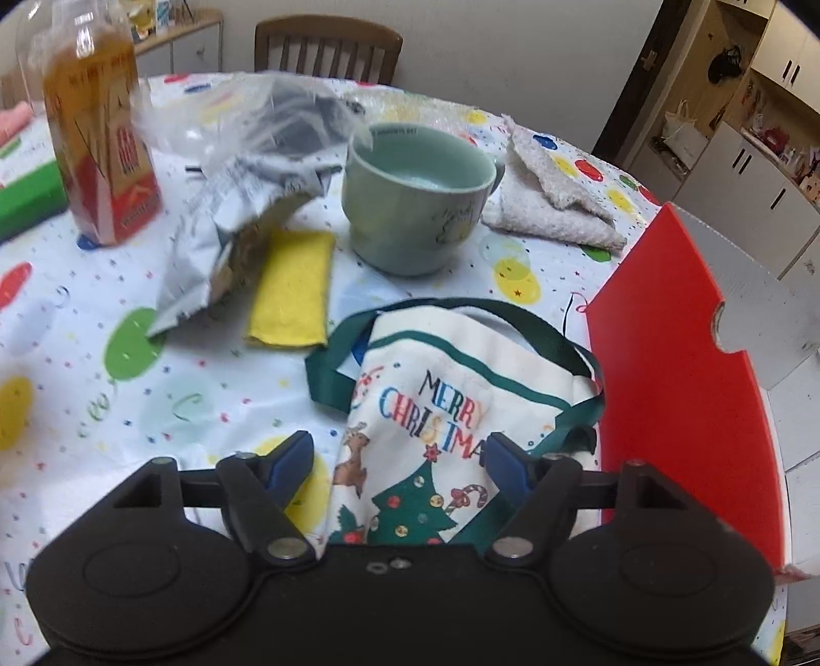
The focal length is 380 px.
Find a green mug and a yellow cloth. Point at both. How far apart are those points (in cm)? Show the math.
Green mug: pixel (415, 195), depth ~ 18.0 cm
Yellow cloth: pixel (292, 287), depth ~ 20.1 cm
Difference across the image ~ 7.9 cm
Depth difference = 20.1 - 18.0 = 2.1 cm
Distance = sqrt(difference across the image**2 + depth difference**2) = sqrt(7.9**2 + 2.1**2) = 8.2 cm
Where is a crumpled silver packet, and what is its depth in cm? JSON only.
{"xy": [231, 231], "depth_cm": 15.0}
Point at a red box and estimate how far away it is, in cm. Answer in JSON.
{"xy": [682, 369], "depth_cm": 14.7}
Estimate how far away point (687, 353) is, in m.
0.15
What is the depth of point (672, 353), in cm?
15.8
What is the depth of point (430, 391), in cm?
16.1
